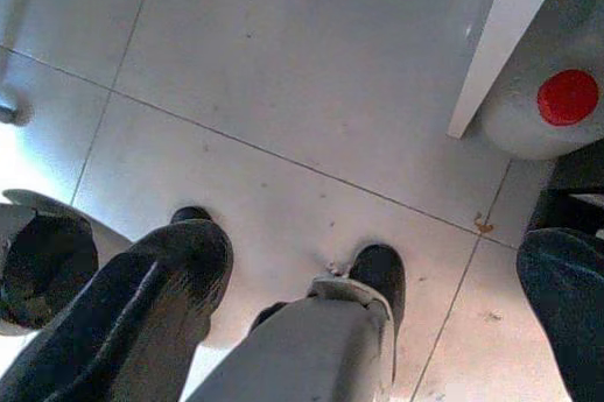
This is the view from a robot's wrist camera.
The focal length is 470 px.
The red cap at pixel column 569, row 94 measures 2 inches across.
